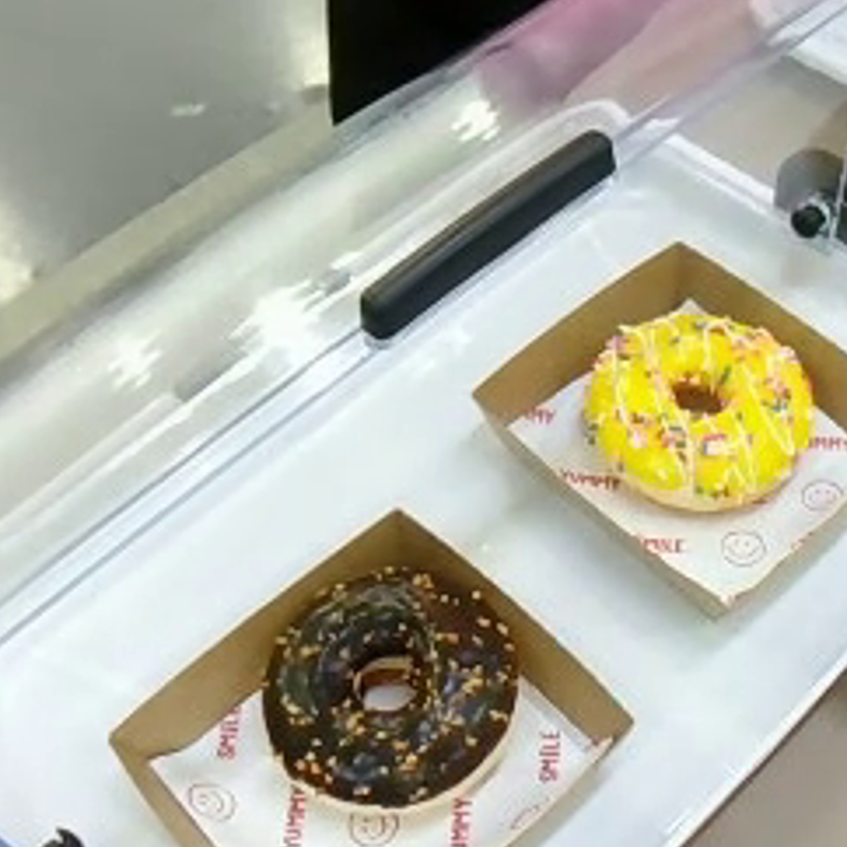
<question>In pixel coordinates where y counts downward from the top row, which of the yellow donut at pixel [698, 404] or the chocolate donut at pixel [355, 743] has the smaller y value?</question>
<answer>The yellow donut.</answer>
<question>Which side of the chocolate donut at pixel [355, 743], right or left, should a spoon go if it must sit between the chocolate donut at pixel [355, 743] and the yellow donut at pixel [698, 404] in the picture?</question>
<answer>Right.</answer>
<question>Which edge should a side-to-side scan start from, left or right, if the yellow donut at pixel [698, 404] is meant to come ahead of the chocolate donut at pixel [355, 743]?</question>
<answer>Right.</answer>
